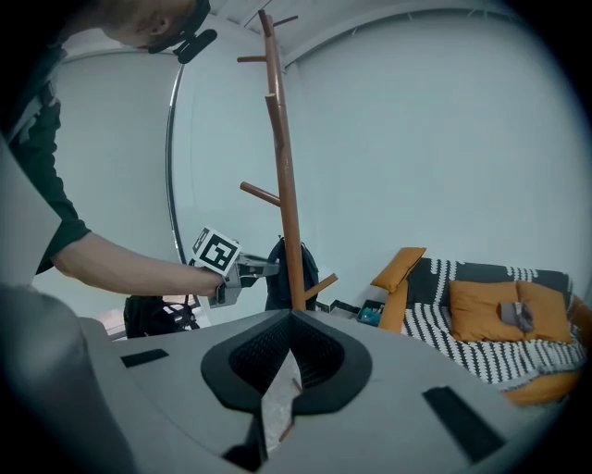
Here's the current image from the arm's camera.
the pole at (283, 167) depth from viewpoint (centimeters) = 25
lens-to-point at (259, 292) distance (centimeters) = 102
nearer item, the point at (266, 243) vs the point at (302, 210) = point at (266, 243)
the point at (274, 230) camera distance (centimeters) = 105
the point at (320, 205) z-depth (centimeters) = 115
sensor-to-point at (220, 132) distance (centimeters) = 67
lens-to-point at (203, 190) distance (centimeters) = 66
